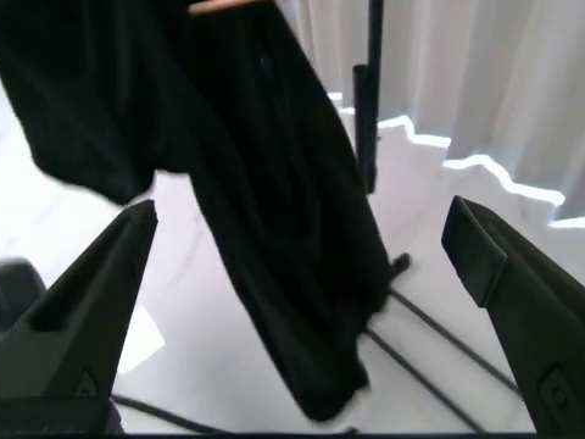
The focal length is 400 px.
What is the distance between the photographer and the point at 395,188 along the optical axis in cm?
142.4

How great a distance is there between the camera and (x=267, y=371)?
42.10 inches

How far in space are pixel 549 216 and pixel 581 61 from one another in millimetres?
471

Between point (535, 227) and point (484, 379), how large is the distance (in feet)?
1.732

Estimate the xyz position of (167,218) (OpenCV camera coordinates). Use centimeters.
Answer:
(-48.1, -0.3, 149.8)

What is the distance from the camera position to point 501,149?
135.5 cm

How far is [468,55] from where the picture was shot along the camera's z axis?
1204 millimetres

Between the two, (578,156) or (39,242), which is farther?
(39,242)

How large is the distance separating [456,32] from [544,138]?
1.345 feet

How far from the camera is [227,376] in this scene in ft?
3.549

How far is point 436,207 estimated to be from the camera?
1.357 m

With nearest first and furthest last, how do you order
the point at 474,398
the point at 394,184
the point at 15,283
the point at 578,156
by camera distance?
the point at 15,283 → the point at 474,398 → the point at 578,156 → the point at 394,184

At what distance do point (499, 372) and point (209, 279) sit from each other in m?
0.861

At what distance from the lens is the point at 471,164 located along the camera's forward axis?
1.441 meters

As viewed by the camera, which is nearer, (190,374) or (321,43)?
(190,374)

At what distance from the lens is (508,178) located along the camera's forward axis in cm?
137.4

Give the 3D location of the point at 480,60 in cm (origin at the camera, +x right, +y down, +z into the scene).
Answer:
(55.8, -47.3, 119.3)

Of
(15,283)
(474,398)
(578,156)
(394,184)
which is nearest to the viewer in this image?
(15,283)

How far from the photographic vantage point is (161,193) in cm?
159.7

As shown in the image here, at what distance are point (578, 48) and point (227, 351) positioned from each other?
1.197 m

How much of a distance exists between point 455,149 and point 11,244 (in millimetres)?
1799

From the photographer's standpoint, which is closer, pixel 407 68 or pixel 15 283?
pixel 15 283

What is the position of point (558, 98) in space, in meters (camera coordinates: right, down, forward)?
(0.720, -0.329, 1.096)
